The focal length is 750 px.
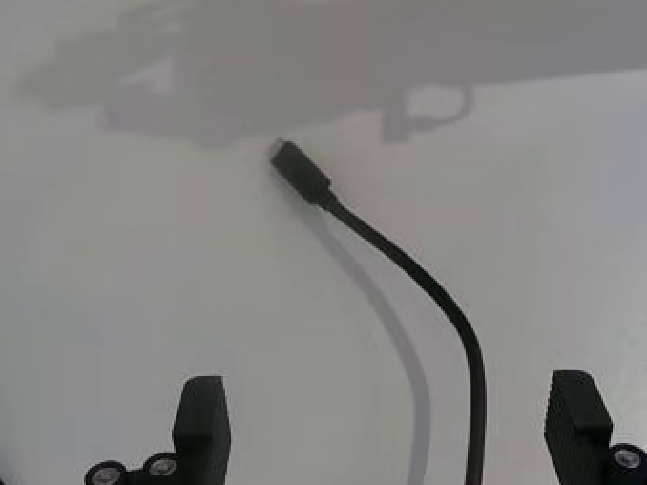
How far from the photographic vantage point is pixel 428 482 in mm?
279

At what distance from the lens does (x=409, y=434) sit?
0.292 metres

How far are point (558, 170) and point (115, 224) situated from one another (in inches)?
8.52

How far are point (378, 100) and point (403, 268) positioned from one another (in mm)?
108

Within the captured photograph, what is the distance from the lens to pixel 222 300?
0.326 meters

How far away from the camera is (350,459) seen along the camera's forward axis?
0.932 feet

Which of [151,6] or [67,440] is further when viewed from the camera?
[151,6]

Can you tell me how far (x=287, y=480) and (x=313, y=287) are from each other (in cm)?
8.8

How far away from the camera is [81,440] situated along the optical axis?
286 mm

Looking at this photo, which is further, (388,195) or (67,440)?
(388,195)

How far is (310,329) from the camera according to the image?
1.044 ft

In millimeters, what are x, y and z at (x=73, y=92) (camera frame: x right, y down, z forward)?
(-127, -75, 400)

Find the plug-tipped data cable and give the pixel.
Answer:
(478, 440)

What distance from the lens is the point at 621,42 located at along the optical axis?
1.433 ft

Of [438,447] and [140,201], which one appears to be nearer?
[438,447]

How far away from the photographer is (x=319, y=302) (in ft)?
1.071

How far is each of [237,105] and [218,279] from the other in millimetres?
106

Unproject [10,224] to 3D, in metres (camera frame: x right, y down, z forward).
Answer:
(-0.141, -0.008, 0.348)
